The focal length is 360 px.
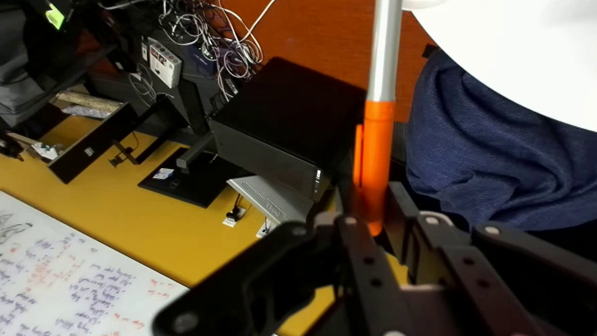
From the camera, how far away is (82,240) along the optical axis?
2164mm

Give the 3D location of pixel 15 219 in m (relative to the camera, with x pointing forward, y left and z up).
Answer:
(2.446, 1.895, -0.348)

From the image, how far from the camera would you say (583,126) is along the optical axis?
15.12 inches

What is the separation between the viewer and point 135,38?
6.747 feet

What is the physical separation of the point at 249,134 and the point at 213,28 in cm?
69.5

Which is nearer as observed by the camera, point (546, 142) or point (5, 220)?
point (546, 142)

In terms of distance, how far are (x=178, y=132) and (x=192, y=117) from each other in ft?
1.02

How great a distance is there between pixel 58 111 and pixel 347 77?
2866 mm

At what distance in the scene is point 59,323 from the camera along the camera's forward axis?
1821mm

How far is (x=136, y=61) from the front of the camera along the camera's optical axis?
2257 millimetres

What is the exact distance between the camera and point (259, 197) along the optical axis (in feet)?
4.90

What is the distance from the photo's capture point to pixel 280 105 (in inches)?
53.57

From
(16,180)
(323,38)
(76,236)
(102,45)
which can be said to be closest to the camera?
(323,38)

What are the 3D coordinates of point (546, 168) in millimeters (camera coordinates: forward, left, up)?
(534, -371, 0)

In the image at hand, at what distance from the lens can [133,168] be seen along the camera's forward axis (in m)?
2.48

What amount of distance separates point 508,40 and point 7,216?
3.09 metres

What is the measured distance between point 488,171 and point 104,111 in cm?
301.4

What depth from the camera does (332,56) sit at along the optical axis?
1421mm

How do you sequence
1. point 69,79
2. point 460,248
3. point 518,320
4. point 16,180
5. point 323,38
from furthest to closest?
point 16,180 → point 69,79 → point 323,38 → point 460,248 → point 518,320

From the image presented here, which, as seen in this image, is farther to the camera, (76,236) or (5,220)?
(5,220)

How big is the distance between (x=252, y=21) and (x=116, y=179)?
1.54m

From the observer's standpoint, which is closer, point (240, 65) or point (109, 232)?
point (240, 65)

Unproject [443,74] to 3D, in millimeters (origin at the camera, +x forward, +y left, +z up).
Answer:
(520, -210, 135)
